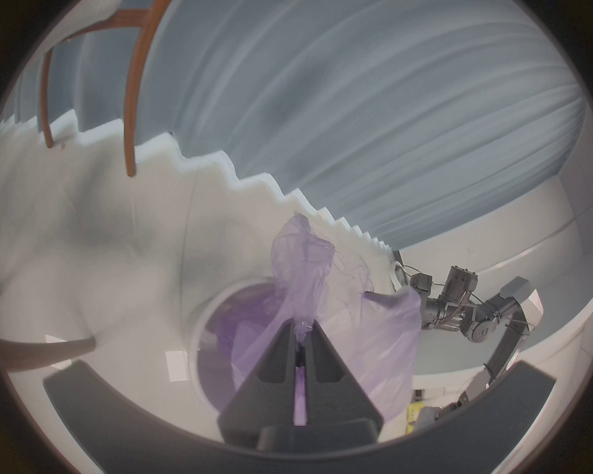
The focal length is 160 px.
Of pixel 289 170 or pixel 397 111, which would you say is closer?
pixel 397 111

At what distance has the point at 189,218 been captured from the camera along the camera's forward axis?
15.58 inches

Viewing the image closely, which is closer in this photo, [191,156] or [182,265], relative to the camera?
[182,265]

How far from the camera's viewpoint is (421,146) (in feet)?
1.532

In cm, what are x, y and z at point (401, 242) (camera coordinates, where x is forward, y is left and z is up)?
(163.9, -121.0, -5.1)

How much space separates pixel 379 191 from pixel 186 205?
836mm

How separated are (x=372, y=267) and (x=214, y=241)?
1.223m

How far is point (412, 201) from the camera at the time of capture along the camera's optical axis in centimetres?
85.2

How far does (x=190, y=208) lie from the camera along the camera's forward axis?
406 mm

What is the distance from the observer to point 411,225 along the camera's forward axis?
1.193 m

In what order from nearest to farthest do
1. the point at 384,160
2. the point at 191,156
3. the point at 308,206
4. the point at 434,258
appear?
the point at 191,156, the point at 384,160, the point at 308,206, the point at 434,258

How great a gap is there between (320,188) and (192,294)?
66.2 centimetres

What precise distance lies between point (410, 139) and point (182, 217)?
0.817 metres

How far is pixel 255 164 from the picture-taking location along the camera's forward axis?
19.00 inches

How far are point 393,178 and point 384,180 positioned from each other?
0.141 ft

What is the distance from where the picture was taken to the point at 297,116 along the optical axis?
0.344 m

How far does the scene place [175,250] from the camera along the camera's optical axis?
1.131 feet

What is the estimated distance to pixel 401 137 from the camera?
1.554 ft

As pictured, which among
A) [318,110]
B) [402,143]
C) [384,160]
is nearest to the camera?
[318,110]

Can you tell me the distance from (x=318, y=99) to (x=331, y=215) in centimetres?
68.7

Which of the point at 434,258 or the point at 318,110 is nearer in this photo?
the point at 318,110

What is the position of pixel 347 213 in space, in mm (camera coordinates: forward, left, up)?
(904, -304, 144)

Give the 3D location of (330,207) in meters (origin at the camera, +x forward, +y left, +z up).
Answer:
(0.891, -0.194, 0.173)
